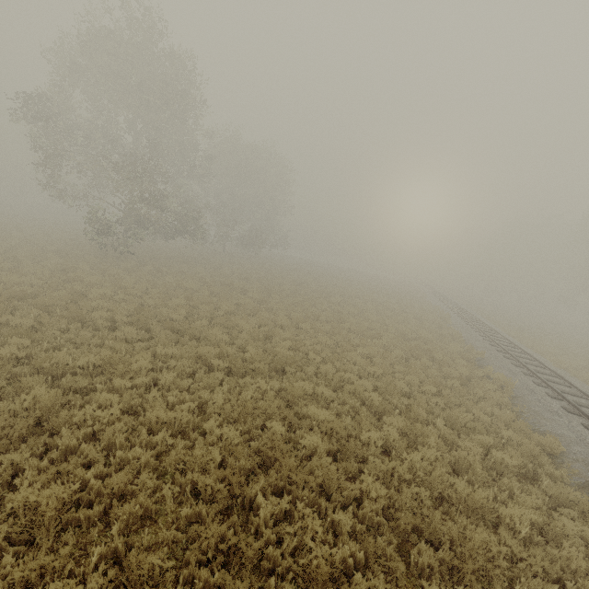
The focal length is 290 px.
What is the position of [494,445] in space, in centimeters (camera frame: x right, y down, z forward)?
(590, 446, 868)

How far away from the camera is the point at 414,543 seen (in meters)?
5.42

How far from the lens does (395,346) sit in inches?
628

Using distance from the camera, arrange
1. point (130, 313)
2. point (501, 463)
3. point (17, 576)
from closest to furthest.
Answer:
point (17, 576), point (501, 463), point (130, 313)

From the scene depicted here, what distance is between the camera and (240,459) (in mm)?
6105

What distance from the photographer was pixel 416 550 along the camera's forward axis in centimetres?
487

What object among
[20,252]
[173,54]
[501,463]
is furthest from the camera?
[173,54]

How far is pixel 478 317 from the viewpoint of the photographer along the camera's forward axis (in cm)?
3097

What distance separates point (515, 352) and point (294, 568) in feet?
66.7

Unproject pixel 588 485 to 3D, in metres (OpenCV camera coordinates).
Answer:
(7.53, 4.89, 7.54)

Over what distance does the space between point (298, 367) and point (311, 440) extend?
403cm

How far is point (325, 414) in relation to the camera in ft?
26.5

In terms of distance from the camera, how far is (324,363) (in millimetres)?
11508

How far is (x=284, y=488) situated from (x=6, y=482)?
472 centimetres

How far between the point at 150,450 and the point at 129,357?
3775mm

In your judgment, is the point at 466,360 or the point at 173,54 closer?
the point at 466,360

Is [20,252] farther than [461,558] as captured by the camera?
Yes

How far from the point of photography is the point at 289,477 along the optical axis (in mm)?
6113

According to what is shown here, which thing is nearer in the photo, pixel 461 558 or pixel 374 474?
pixel 461 558

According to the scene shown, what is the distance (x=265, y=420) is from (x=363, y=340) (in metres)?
8.27

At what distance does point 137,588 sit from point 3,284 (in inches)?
568

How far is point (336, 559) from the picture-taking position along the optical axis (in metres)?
4.68
